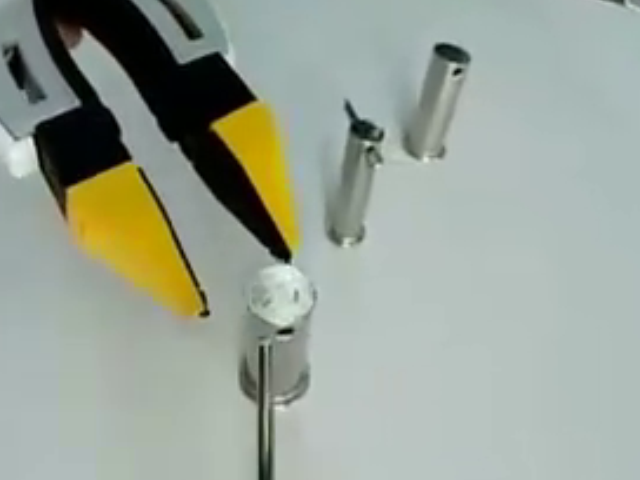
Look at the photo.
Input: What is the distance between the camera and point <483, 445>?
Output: Approximately 7.0in
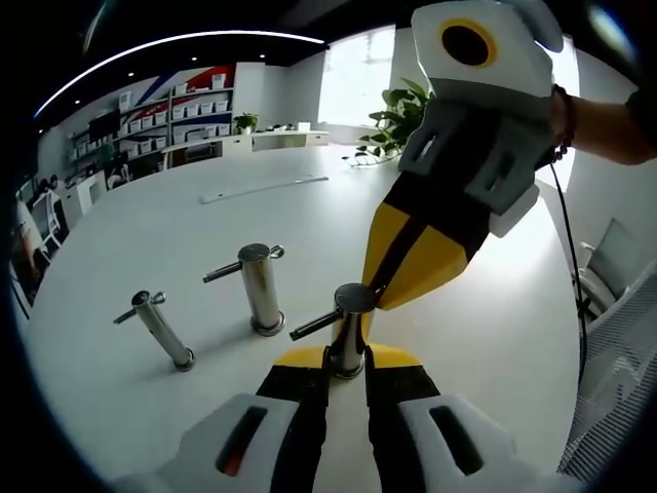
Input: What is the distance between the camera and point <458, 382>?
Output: Approximately 4.6in
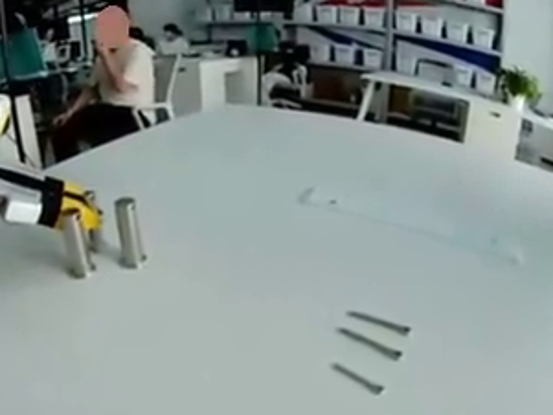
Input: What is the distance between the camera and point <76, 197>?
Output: Approximately 13.3in
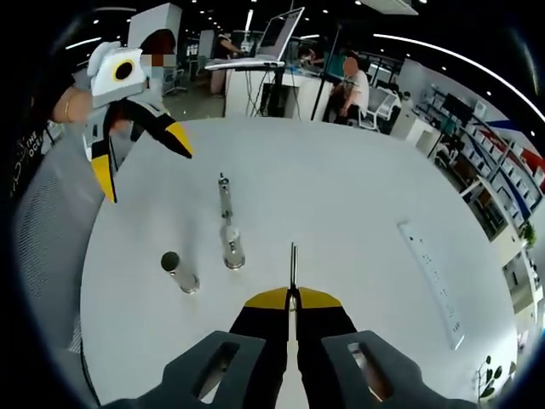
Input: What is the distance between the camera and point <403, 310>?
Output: Approximately 7.5in
